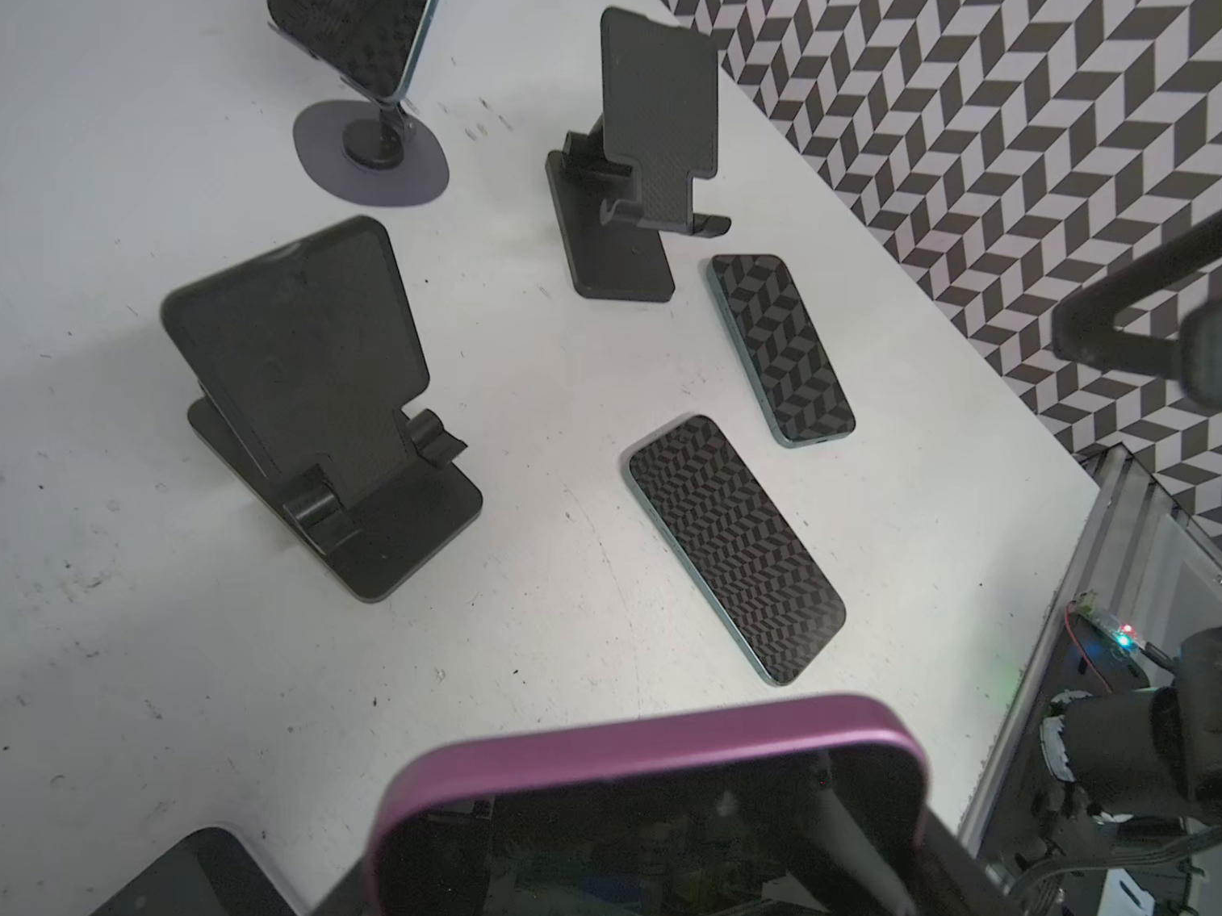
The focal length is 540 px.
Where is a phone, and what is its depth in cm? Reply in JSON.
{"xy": [766, 316], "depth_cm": 39.0}
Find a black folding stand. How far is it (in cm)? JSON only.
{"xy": [669, 148], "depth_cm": 29.6}
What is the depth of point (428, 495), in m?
0.26
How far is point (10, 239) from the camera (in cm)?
24.5
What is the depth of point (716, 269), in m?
0.39
